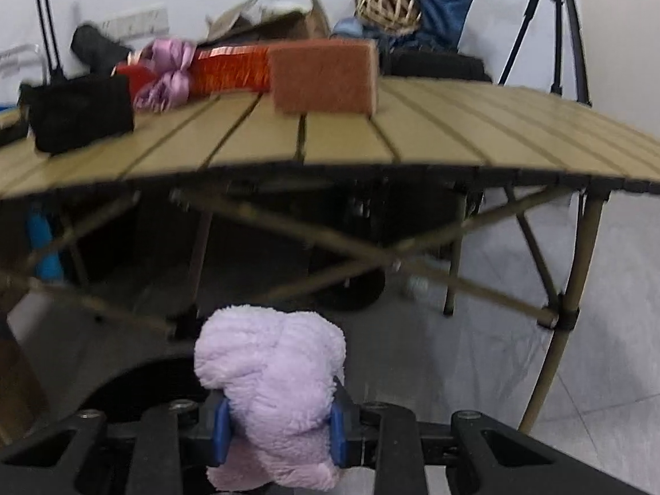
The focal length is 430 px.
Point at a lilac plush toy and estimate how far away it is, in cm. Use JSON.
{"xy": [273, 362], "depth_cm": 12.2}
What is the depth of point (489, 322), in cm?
86.3
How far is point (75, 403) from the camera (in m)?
0.76
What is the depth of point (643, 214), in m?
1.30
